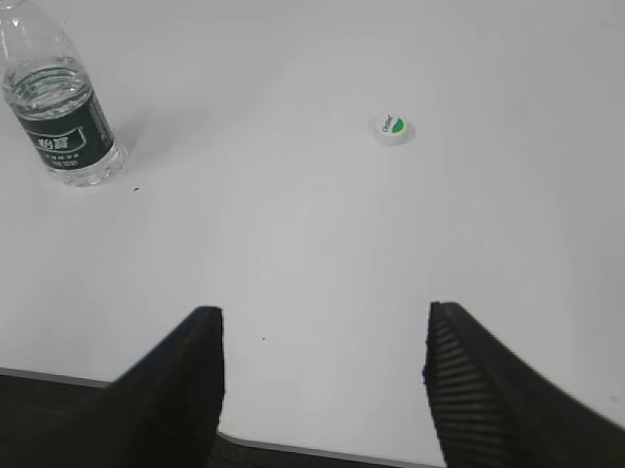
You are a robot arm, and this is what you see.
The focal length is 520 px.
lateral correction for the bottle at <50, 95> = left
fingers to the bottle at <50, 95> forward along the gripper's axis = 0.28 m
